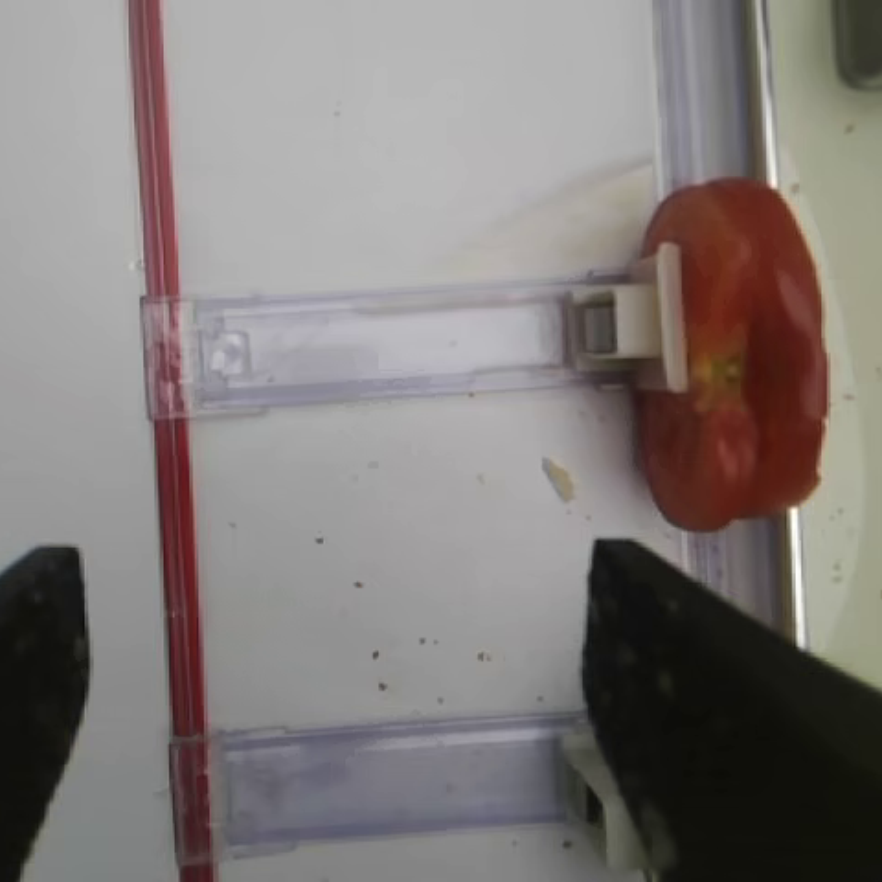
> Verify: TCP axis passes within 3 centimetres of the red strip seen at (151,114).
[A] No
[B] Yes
[A]
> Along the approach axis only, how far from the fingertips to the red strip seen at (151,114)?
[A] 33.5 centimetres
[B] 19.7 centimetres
[B]
